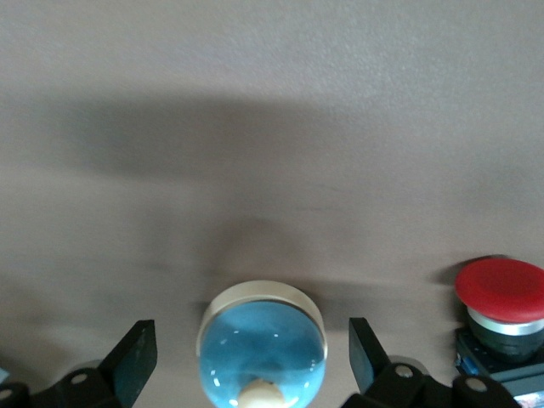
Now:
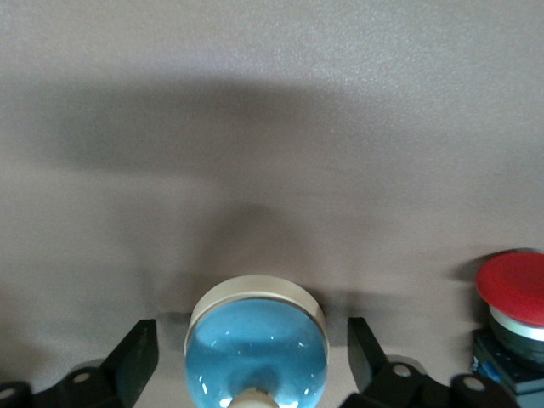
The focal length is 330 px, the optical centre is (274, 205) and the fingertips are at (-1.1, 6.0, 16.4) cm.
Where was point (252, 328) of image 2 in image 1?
[258, 327]
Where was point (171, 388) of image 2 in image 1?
[185, 380]
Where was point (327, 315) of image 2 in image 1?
[324, 315]
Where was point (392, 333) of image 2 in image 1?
[383, 332]
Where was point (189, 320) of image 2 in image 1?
[200, 318]
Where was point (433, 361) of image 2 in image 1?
[420, 358]
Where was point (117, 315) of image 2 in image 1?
[130, 306]
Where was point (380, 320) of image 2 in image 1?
[371, 319]
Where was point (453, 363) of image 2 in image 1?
[439, 359]
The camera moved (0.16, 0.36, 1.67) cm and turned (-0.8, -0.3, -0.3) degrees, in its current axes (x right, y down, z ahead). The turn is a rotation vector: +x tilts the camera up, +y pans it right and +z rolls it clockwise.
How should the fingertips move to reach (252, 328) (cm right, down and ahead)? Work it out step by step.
In image 1: (258, 327)
Lens distortion: small
Without the rotation = (258, 327) rotated by (0.8, 0.3, 0.3) degrees = (259, 322)
Disparity in x = 259 - 252 = 7 px, too small to triangulate
Depth by eye ≈ 11.7 cm
Right of the camera = (x - centre x) * depth / focal length = (252 - 274) * 11.7 / 330 = -0.8 cm
Down from the camera = (y - centre y) * depth / focal length = (328 - 205) * 11.7 / 330 = 4.4 cm
Offset = (right, down, depth) - fingertips = (-0.8, 4.4, 11.7) - (-1.1, 6.0, 16.4) = (0.3, -1.6, -4.7) cm
Is that point where the fingertips would close? no
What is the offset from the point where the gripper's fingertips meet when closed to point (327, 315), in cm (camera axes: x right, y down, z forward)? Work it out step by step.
In image 1: (324, 315)
Lens distortion: small
Without the rotation = (324, 315) rotated by (0.8, 0.3, 0.3) degrees = (325, 310)
Disparity in y = 310 - 315 = -5 px, too small to triangulate
Depth by eye ≈ 14.4 cm
Right of the camera = (x - centre x) * depth / focal length = (327 - 274) * 14.4 / 330 = 2.3 cm
Down from the camera = (y - centre y) * depth / focal length = (315 - 205) * 14.4 / 330 = 4.8 cm
Offset = (right, down, depth) - fingertips = (2.3, 4.8, 14.4) - (-1.1, 6.0, 16.4) = (3.4, -1.2, -2.0) cm
Is that point where the fingertips would close? maybe
